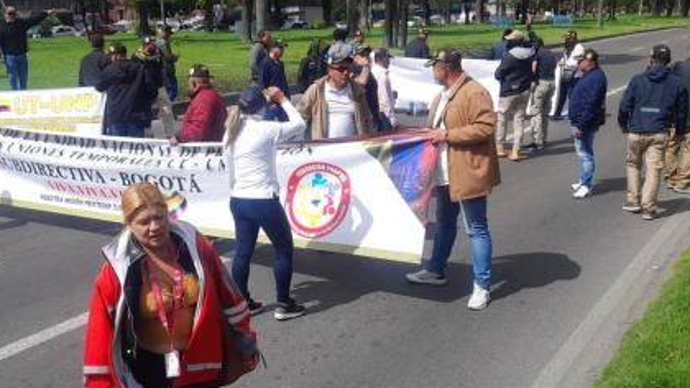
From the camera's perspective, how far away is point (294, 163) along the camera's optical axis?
6868 mm

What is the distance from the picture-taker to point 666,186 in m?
10.6

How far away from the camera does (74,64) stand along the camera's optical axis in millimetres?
25454

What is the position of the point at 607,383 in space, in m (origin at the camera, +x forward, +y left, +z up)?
(4.61, -1.52, -1.10)

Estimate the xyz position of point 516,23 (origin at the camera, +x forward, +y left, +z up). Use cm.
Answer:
(7150, -1518, 1506)

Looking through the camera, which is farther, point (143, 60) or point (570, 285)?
point (143, 60)

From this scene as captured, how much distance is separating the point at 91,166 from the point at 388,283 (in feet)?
11.1

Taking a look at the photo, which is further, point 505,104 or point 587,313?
point 505,104

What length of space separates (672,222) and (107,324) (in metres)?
7.35

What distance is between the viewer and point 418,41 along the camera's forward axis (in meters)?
17.4

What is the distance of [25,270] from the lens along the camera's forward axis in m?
7.41

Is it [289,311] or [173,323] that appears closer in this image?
[173,323]

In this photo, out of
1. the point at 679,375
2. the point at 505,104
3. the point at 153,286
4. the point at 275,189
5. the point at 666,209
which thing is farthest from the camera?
the point at 505,104

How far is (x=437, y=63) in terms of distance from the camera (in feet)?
20.7

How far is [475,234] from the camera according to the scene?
6.34 m

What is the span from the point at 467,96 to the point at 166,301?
3.57m

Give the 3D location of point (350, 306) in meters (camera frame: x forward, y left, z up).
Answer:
(6.41, -0.05, -0.92)

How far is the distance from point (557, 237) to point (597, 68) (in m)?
3.03

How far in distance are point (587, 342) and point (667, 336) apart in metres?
0.64

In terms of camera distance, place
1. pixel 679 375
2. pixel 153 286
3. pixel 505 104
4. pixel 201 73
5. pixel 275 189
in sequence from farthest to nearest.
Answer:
pixel 505 104
pixel 201 73
pixel 275 189
pixel 679 375
pixel 153 286

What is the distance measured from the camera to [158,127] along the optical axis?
15494 millimetres

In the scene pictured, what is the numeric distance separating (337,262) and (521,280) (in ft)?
5.73

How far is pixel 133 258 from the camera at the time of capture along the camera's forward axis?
3088 millimetres
